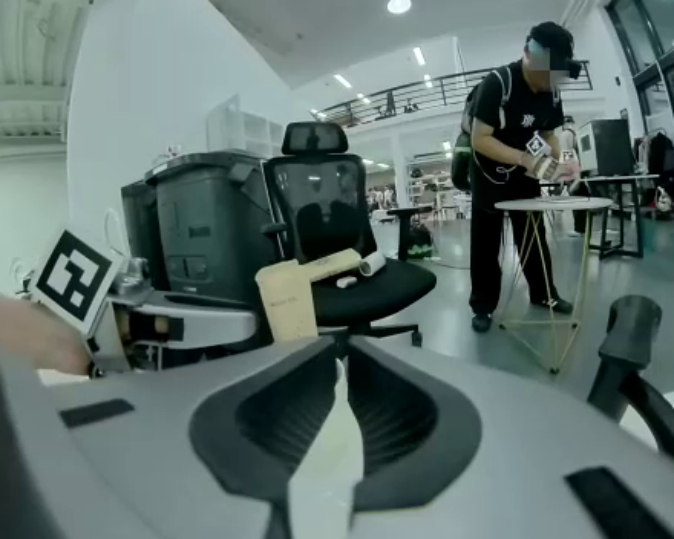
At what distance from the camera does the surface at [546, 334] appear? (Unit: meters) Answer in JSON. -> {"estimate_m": 0.903}
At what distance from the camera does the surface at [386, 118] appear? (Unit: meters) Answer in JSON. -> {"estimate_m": 4.725}
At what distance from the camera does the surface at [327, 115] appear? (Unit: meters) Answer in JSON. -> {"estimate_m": 5.789}
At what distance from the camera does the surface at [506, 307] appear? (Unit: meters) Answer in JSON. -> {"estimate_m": 1.075}
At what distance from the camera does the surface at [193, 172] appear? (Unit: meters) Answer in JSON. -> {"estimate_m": 0.817}
